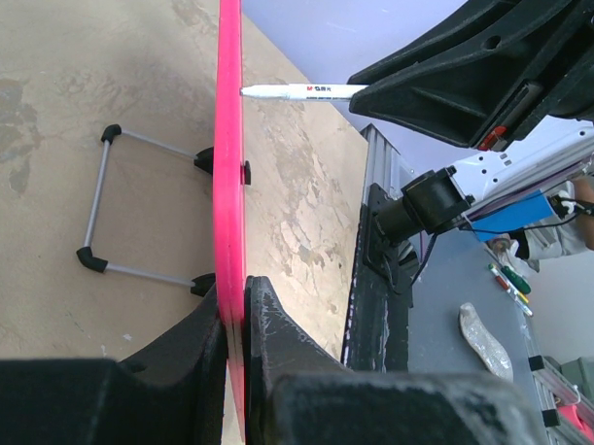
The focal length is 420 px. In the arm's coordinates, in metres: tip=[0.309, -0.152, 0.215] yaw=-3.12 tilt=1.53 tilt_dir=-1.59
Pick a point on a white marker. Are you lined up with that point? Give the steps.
White marker: pixel (302, 92)
Spot straight below the gripper: (62, 406)
Offset right in the picture ~ 0.033 m
Offset up in the picture ~ 0.140 m
Picture right, in the arm's axes = (cos(yaw), sin(yaw)) = (cos(-3.12), sin(-3.12)) = (-1.000, -0.022)
Picture up, in the arm's axes = (-sin(yaw), cos(yaw)) = (0.022, -1.000)
Move = offset right * picture right + offset up * picture up = 0.033 * (-1.000, -0.022) + 0.140 * (0.022, -1.000) = (-0.030, -0.141) m
Goal = tip + move = (0.309, -0.152) + (-0.030, -0.141) = (0.279, -0.293) m
Distance to move = sqrt((-0.030)**2 + (-0.141)**2) = 0.144 m
Lined up (within 0.02 m)? 0.144 >= 0.02, so no
